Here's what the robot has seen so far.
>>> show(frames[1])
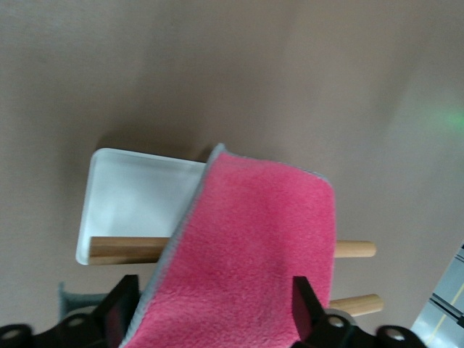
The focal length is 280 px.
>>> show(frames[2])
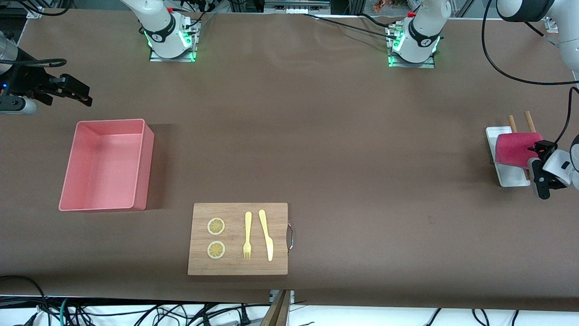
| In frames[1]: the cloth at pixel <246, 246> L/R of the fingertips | Right |
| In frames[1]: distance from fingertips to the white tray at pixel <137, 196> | 119 millimeters |
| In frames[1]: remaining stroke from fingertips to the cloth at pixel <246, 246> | 8 millimeters |
